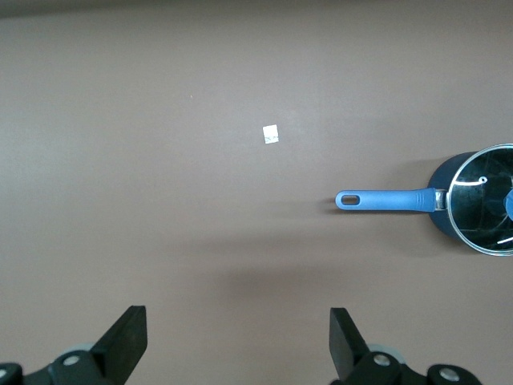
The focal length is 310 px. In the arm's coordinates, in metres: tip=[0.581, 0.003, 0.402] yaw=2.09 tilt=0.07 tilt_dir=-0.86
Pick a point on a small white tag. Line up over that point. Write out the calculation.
Small white tag: at (269, 130)
Going straight down, the gripper lands at: (268, 207)
Gap right in the image ~ 0.003 m
Gap up in the image ~ 0.139 m
Image right, in the arm's axes = (cos(yaw), sin(yaw)) = (cos(2.09), sin(2.09)) = (-0.496, 0.868)
Image up, in the arm's axes = (-sin(yaw), cos(yaw)) = (-0.868, -0.496)
Move = gap right * image right + gap up * image up = 0.003 * (-0.496, 0.868) + 0.139 * (-0.868, -0.496) = (-0.122, -0.066) m
Target = tip + move = (0.581, 0.003) + (-0.122, -0.066) = (0.459, -0.063) m
Distance to move = sqrt((-0.122)**2 + (-0.066)**2) = 0.139 m
Already lined up (within 0.02 m)? 0.139 >= 0.02, so no
